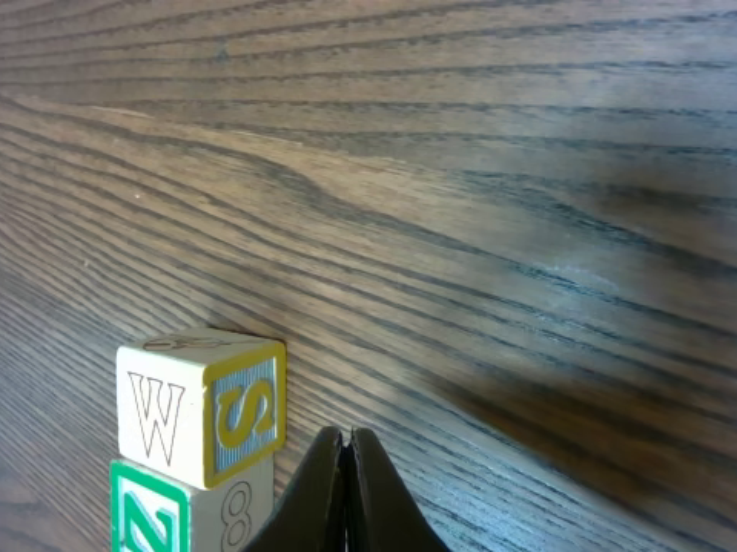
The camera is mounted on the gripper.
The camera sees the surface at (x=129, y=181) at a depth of 15.8 centimeters.
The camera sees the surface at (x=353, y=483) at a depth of 7.4 centimeters.
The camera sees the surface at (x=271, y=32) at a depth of 12.6 centimeters.
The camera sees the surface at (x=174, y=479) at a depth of 11.4 centimeters.
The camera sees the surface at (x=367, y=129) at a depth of 11.5 centimeters.
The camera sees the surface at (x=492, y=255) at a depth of 10.4 centimeters.
